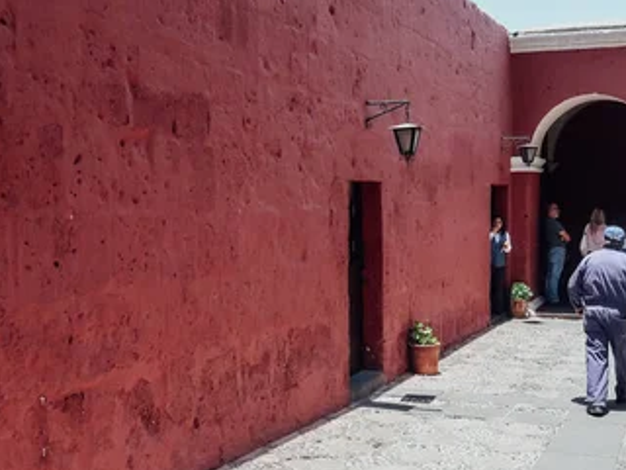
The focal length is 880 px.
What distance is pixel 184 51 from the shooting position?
5123mm

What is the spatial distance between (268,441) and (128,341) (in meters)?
1.72

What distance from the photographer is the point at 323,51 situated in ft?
22.3

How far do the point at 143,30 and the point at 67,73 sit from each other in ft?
2.22

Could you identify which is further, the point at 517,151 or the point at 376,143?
the point at 517,151

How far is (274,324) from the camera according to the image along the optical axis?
615cm

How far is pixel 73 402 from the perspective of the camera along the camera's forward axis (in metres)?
4.34

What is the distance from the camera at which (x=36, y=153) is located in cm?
407

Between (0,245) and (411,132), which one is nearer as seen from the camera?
(0,245)

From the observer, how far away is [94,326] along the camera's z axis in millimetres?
4469

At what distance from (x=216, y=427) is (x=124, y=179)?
5.60ft

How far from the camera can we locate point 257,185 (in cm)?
588

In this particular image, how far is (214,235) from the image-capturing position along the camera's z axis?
5438 millimetres

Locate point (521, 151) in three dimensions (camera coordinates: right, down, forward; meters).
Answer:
(3.02, -1.21, 12.58)

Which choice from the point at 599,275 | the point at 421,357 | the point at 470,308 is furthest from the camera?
the point at 470,308

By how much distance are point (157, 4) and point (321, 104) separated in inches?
83.7

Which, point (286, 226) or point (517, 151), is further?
point (517, 151)

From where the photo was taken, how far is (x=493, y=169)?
39.3 feet

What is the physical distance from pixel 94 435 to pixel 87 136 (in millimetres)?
1475

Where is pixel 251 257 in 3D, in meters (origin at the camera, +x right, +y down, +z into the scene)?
(-0.40, 0.15, 5.83)

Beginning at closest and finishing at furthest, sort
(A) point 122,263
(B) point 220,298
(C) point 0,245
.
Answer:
(C) point 0,245, (A) point 122,263, (B) point 220,298

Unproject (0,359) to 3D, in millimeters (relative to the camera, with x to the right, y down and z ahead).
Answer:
(-1329, 532, 3916)

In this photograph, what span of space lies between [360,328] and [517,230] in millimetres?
5633
